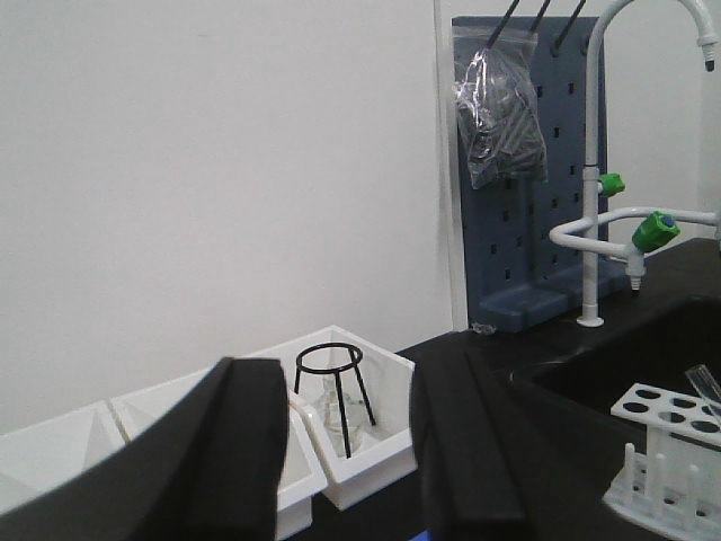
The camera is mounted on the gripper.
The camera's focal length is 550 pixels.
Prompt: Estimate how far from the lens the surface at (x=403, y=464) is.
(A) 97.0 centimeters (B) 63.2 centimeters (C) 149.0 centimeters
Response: B

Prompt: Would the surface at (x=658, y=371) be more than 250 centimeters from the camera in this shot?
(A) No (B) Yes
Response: A

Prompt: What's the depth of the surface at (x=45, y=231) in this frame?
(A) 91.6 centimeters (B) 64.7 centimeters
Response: B

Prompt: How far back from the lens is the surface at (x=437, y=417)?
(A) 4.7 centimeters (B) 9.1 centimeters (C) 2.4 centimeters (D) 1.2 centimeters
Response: B

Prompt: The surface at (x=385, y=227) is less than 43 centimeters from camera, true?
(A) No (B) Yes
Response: A

